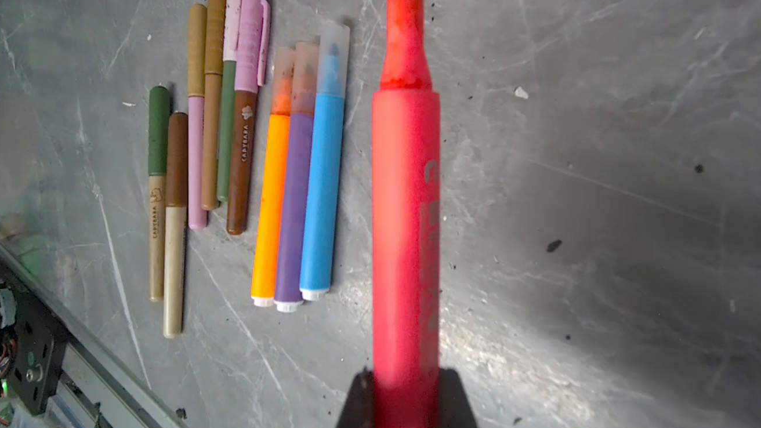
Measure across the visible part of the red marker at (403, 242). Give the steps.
Real span ≈ 1.4 cm
Edges: (372, 242), (439, 242)
Span in the image = 439 − 372 = 67 px
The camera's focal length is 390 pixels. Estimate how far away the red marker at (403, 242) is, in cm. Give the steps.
Depth = focal length × real span ÷ span in the image = 390 × 1.4 ÷ 67 = 8.1 cm
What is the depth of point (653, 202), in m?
0.141
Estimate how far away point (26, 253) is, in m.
0.374
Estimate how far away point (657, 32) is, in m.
0.144
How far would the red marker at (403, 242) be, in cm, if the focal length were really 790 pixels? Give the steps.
Depth = focal length × real span ÷ span in the image = 790 × 1.4 ÷ 67 = 16.5 cm
